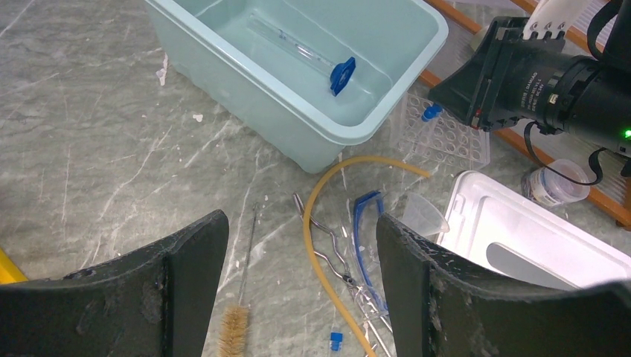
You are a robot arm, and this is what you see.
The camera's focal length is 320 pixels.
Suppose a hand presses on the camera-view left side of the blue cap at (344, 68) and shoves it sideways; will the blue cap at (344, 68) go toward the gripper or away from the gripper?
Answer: Away from the gripper.
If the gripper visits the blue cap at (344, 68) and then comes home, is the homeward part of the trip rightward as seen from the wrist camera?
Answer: No.
